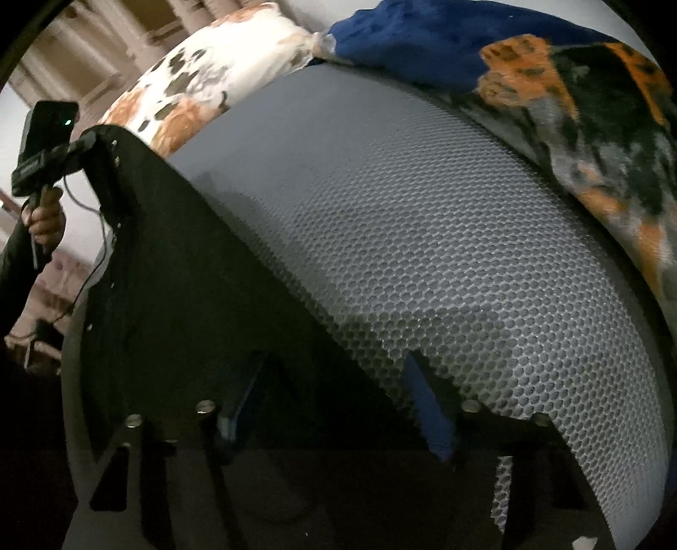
measured depth of the surface at (482, 283):
123 millimetres
the surface at (407, 439) z-depth:
105 millimetres
depth at the surface at (408, 449):
104 millimetres
sensor-to-surface at (553, 198) distance:
121 millimetres
additional distance the surface at (224, 105) beyond the surface at (502, 300):
261 millimetres
the surface at (501, 402) camera distance:
98 millimetres
Euclidean the surface at (553, 198)–the surface at (502, 300):
88 millimetres
the surface at (407, 439) to the surface at (224, 105) dist:
560 millimetres
